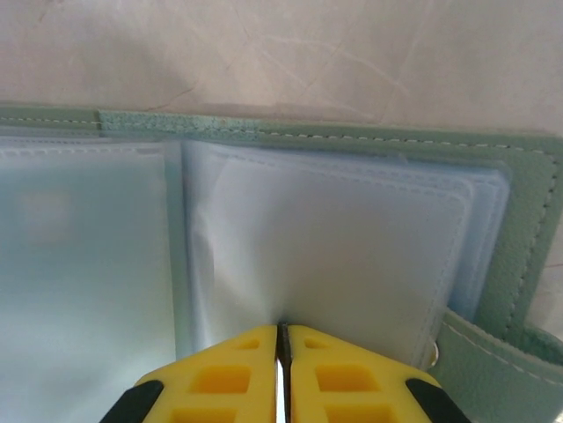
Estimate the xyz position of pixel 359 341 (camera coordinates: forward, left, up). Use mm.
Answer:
(80, -19, -30)

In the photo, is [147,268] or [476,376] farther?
[147,268]

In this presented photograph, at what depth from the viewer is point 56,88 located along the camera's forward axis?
0.09 m

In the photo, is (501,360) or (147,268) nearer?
(501,360)

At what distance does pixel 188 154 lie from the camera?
8.2cm

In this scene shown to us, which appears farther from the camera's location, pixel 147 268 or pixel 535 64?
pixel 147 268

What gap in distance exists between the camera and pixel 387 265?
7.1cm

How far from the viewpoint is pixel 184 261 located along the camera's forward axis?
0.302 ft

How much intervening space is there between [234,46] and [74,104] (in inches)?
1.87

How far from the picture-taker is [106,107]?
8.6 cm

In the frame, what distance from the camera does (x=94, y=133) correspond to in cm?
8.9

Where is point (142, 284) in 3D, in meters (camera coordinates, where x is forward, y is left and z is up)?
(0.093, 0.036, -0.019)

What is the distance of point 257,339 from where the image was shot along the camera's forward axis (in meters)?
0.08

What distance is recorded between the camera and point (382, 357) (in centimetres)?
7.0

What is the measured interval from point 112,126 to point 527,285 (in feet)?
0.33

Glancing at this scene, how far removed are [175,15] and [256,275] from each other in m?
0.06
